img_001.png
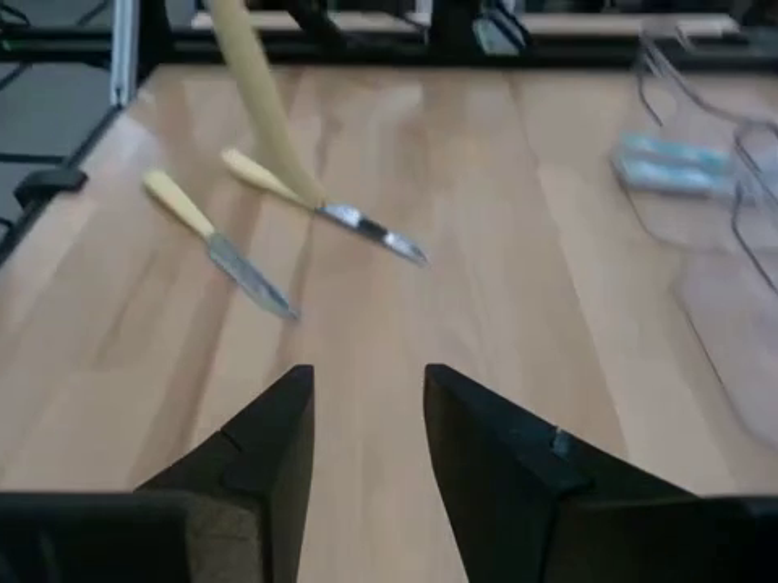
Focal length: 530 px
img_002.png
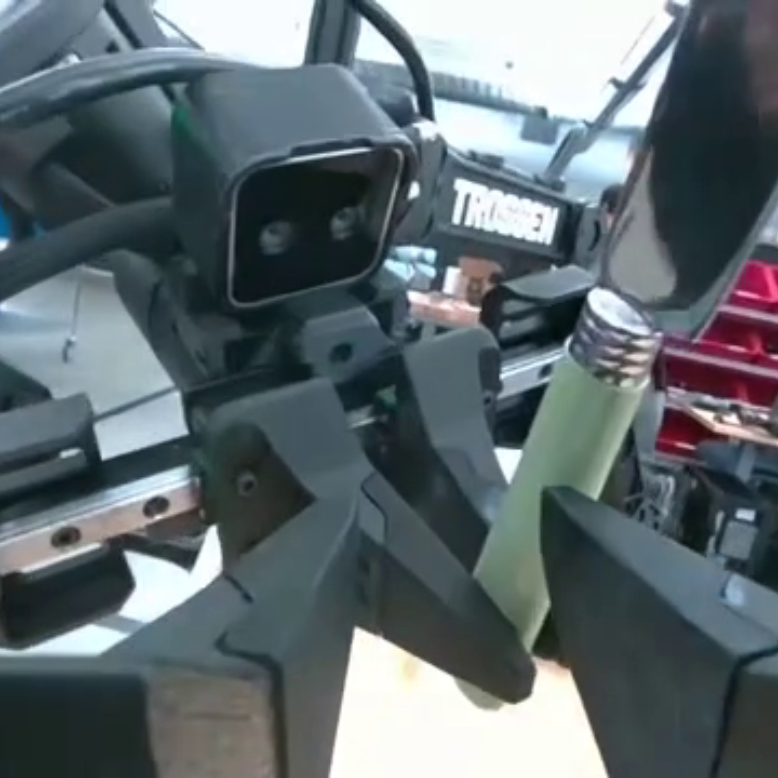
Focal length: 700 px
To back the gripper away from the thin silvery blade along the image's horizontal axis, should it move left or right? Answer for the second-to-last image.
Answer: right
